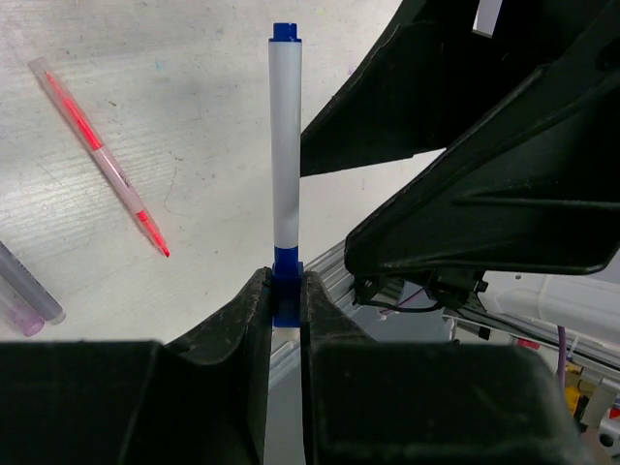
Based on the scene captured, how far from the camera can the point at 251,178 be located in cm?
33.3

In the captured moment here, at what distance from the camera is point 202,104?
0.28 metres

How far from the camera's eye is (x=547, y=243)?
0.12 metres

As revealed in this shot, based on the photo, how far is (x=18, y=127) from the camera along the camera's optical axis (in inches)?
7.94

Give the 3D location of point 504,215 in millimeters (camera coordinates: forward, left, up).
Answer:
(112, -60, 6)

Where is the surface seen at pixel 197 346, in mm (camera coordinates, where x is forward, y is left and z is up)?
(75, 21, -22)

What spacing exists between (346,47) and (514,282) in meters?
0.32

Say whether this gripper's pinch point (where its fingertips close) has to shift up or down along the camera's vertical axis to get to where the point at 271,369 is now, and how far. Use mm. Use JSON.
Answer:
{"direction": "down", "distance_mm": 135}

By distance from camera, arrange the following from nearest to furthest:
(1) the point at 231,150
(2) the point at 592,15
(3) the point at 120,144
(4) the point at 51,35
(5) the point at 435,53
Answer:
1. (2) the point at 592,15
2. (5) the point at 435,53
3. (4) the point at 51,35
4. (3) the point at 120,144
5. (1) the point at 231,150

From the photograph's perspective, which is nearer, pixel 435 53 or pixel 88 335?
pixel 435 53

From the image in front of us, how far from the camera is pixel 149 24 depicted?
23.6 cm

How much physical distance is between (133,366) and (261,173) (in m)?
0.31

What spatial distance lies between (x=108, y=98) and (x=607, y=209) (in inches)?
9.92

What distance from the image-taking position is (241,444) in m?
0.08

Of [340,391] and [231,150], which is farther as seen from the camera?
[231,150]

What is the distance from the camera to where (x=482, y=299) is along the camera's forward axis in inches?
17.89

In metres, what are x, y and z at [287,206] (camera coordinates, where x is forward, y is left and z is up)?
(0.130, 0.005, 0.010)

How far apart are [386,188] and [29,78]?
406 millimetres

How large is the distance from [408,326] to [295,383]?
321 mm

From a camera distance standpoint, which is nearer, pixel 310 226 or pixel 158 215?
pixel 158 215

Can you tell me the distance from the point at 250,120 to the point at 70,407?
30.6 cm

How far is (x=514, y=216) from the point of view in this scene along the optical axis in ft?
0.37

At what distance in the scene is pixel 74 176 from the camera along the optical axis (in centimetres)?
22.8

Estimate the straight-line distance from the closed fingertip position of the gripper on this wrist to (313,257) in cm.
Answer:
28.5

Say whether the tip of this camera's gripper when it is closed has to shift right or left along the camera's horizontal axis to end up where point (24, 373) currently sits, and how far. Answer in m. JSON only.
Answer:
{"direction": "left", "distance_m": 0.019}

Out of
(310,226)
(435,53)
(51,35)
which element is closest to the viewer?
(435,53)

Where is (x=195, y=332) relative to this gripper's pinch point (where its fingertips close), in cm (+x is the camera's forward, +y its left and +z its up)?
(-6.4, 1.9, -0.5)
